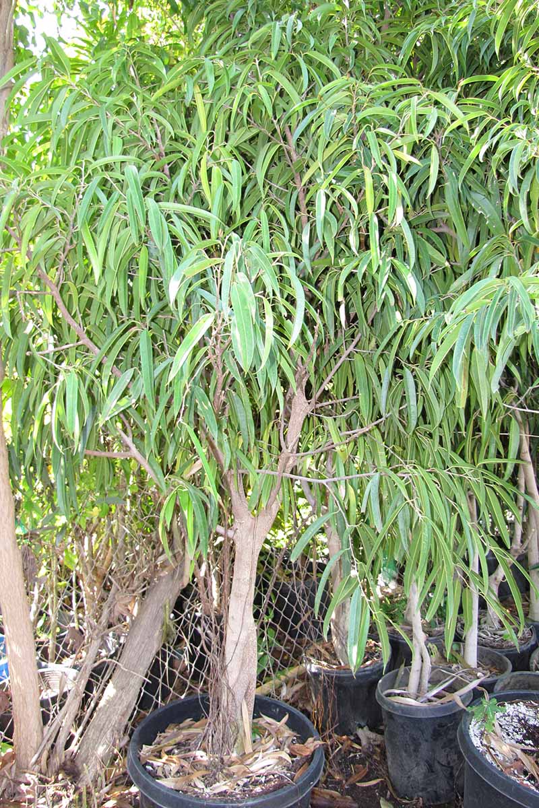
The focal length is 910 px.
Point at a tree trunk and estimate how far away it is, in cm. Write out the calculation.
Position in the image: (240, 640)
Edge pixels: (235, 748), (250, 518)
Apparent span = sqrt((250 - 235)^2 + (748 - 518)^2) = 230 px
True span ≈ 56.6 cm
Distance = focal length * true span / apparent span = 910 * 56.6 / 230 = 223.9 cm
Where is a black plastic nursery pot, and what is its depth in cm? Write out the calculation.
Position in the image: (345, 696)
Edge pixels: (305, 669), (381, 716)
Apparent span = sqrt((381 - 305)^2 + (716 - 669)^2) = 89 px
True span ≈ 26.1 cm
Distance = focal length * true span / apparent span = 910 * 26.1 / 89 = 266.9 cm
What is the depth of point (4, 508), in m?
2.18
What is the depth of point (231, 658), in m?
2.24
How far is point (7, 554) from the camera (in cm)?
219.8
